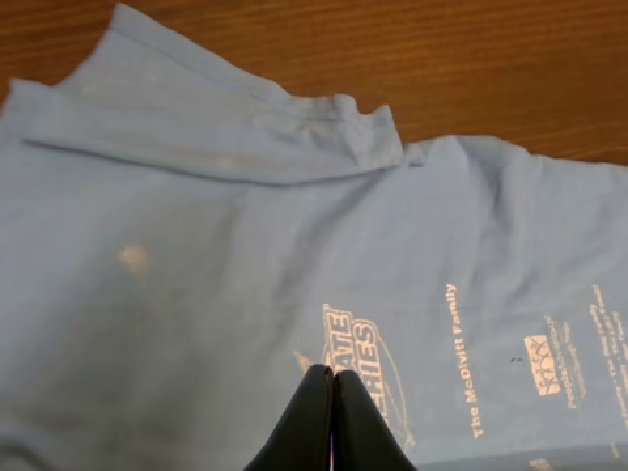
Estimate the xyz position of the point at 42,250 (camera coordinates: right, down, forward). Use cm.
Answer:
(-14.6, 0.8, 23.6)

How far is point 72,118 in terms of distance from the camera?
24.9cm

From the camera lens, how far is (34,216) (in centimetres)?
23.7

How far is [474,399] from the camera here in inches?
10.69

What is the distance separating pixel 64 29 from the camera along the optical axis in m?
0.256

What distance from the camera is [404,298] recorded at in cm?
27.3

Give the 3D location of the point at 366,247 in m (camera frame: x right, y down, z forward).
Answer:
(0.034, 0.008, 0.273)

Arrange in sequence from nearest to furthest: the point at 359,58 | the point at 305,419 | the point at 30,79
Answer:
1. the point at 305,419
2. the point at 30,79
3. the point at 359,58

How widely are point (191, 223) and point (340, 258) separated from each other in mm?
93

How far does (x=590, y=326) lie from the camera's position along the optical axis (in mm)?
298

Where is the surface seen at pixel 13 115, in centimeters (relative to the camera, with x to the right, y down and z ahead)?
(-16.7, -6.7, 24.3)

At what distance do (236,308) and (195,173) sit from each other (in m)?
0.084

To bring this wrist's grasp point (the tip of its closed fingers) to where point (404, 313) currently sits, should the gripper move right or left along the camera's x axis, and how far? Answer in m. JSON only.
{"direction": "right", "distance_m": 0.055}

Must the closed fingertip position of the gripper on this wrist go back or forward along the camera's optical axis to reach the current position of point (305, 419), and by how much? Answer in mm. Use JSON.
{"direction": "back", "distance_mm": 27}

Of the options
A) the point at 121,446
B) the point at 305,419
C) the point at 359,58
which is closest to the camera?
the point at 305,419

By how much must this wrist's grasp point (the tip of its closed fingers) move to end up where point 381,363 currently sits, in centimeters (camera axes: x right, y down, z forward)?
(3.8, 4.6, 16.8)

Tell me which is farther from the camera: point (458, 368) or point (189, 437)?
point (458, 368)

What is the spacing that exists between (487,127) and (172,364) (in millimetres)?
265

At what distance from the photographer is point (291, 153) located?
0.273 m

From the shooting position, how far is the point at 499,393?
0.276 metres

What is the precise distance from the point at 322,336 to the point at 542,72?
0.268 metres

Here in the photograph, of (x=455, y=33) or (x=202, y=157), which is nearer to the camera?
(x=202, y=157)

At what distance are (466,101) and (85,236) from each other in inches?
10.49

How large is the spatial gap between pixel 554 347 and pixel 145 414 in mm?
266

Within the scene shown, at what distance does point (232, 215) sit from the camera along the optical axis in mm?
259

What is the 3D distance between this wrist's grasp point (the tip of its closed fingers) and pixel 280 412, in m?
0.168
